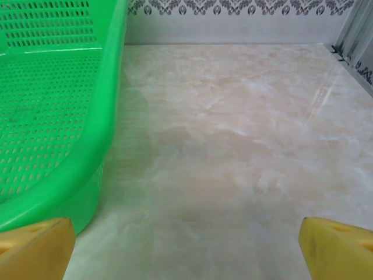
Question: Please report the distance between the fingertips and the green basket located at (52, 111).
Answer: 24.0 centimeters

